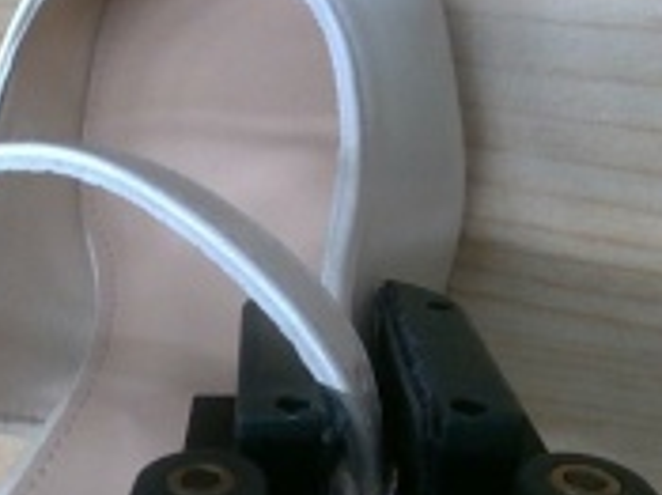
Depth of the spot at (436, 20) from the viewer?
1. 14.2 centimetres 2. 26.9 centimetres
1
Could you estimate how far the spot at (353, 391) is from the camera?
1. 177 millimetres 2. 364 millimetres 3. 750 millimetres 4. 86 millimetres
4
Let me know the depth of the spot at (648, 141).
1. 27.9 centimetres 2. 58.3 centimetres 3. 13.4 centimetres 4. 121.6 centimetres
3
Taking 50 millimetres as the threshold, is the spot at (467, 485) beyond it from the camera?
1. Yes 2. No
1
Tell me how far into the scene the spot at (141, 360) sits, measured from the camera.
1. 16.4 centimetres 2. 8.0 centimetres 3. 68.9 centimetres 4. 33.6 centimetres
1
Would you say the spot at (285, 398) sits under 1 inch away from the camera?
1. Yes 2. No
2
